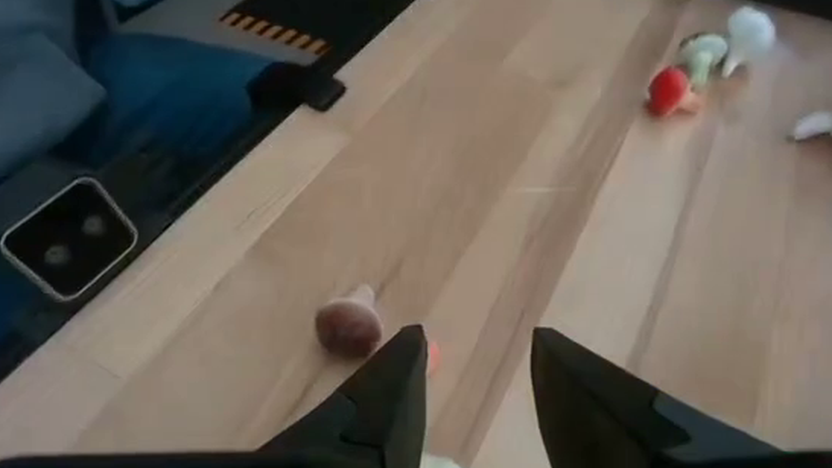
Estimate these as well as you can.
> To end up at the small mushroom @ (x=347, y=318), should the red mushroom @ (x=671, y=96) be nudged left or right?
Left.
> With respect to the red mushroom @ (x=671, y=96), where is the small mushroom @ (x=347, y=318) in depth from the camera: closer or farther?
Closer.
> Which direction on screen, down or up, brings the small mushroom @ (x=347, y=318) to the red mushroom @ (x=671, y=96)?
Up.
